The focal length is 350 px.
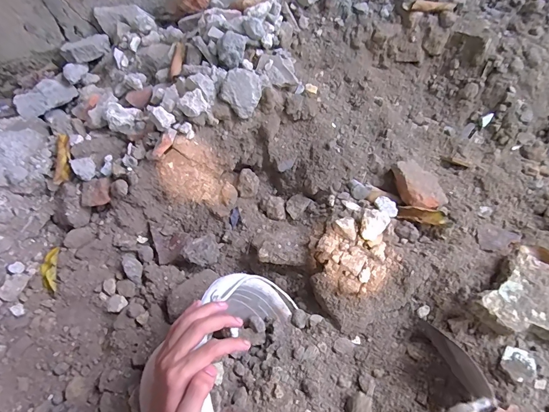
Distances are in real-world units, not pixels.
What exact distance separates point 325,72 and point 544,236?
1.579 feet

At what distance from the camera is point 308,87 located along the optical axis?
64.0 centimetres

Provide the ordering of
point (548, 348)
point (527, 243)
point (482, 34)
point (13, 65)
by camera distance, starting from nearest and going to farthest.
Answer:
point (548, 348) → point (527, 243) → point (482, 34) → point (13, 65)

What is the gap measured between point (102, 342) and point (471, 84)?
0.842m

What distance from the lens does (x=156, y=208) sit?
66.3 centimetres

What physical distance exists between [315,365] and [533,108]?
649 millimetres

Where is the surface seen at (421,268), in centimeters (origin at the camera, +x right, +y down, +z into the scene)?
(22.7, 9.6, 54.7)

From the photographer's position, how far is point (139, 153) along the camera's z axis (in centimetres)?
60.5

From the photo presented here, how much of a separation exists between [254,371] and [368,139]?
18.22 inches

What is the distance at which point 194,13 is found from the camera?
746mm

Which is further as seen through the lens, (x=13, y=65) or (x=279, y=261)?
(x=13, y=65)

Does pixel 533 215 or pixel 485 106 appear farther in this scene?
pixel 485 106

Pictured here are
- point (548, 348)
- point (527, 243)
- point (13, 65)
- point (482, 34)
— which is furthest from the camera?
point (13, 65)

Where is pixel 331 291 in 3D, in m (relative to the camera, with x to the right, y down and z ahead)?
(0.087, 0.133, 0.543)

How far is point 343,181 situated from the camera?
0.643m

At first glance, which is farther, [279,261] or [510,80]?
[510,80]

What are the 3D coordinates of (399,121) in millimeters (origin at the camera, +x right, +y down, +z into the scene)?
(248, -169, 700)

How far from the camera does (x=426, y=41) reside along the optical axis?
701 mm

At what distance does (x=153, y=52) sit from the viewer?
729 mm

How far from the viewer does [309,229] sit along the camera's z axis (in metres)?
0.623

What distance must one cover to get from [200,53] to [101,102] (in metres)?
0.213

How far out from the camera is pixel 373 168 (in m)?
0.656

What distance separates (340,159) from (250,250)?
9.28 inches
